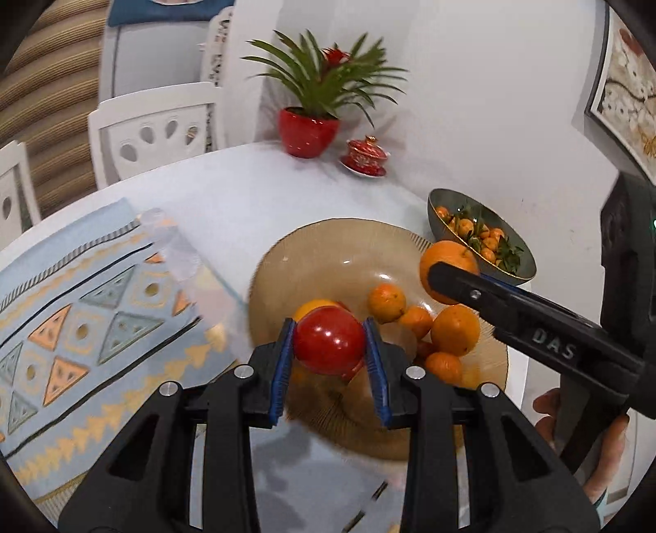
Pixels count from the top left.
Operator: what's the gap in depth from point <498, 376> to point <392, 71>
A rough figure will do.
Robot: roughly 297 mm
Operator: When you look at this photo, can you tell me which of the two, point <357, 361> or point <276, 414>, is positioned farther away from the camera that took it?
Robot: point <357, 361>
Operator: When you look at this picture and think about how far things are from the camera, which would you say is nearer, point <416, 252> or point <306, 100>?
Robot: point <416, 252>
Operator: How far back from the lens is point <268, 265>? A rough figure will do.
Robot: roughly 227 mm
Operator: how far point <276, 414> from point <392, 71>
A rough figure will do.
Robot: roughly 699 mm
Operator: If I drew a straight line from point <498, 376> to point <306, 100>, how long would it be? A rough figure will do.
Robot: roughly 618 mm
Operator: Calculate the distance from point <416, 252> to point <357, 361>. A rough figure will do.
Robot: roughly 245 mm
